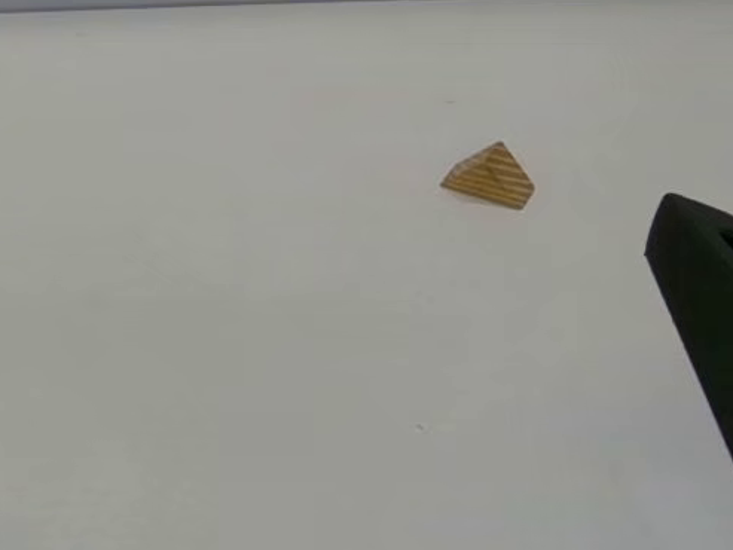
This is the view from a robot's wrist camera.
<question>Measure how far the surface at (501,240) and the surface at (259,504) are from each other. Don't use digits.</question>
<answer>Twenty-one centimetres</answer>
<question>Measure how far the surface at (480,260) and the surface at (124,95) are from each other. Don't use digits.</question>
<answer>Twenty-six centimetres</answer>
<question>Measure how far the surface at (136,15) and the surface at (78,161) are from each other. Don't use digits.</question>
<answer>Nineteen centimetres</answer>
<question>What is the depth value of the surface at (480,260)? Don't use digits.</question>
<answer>Fifty-one centimetres</answer>
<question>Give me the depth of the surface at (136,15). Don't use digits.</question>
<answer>Seventy centimetres</answer>
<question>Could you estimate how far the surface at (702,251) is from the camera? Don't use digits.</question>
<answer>Twelve centimetres</answer>
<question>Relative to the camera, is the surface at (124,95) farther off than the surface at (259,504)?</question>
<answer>Yep</answer>
